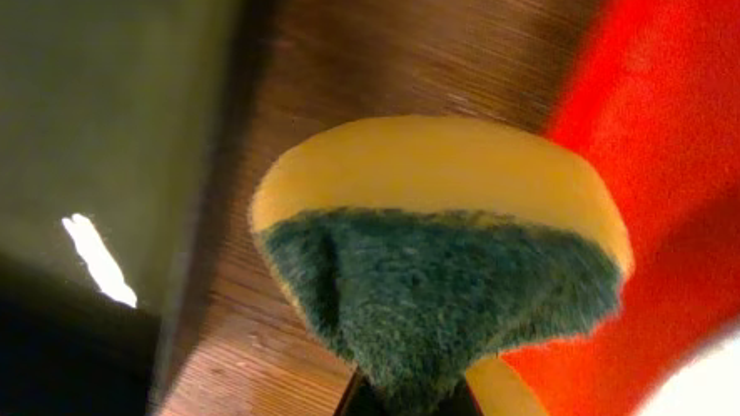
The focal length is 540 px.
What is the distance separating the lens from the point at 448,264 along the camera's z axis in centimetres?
7.2

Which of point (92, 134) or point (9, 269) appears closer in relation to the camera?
point (92, 134)

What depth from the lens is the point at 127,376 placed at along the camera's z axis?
0.216 m

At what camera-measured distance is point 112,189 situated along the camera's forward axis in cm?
19.9

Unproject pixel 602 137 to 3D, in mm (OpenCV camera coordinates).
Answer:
(68, -21, 154)

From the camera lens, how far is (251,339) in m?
0.211

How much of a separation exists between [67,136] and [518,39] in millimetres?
157

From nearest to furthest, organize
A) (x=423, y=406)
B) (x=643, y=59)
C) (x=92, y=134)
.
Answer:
(x=423, y=406), (x=643, y=59), (x=92, y=134)

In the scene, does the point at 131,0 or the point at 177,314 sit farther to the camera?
the point at 177,314

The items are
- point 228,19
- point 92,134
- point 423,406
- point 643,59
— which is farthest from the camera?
point 92,134

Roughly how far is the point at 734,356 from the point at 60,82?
0.782ft

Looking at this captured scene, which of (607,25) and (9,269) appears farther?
(9,269)

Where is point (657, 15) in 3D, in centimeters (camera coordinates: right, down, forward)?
(7.9, -5.3, 14.0)

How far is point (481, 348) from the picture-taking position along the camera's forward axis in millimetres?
73

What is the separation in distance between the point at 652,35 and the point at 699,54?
0.046 feet

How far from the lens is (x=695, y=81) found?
0.470ft

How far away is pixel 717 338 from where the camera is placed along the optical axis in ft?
0.545

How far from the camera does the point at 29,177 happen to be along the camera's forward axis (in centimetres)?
20.6

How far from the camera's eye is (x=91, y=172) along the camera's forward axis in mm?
199

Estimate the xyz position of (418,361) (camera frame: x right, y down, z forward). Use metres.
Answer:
(0.007, 0.020, 0.073)

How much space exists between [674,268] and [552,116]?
0.202 feet

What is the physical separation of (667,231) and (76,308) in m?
0.215

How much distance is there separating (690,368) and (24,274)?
0.244 metres
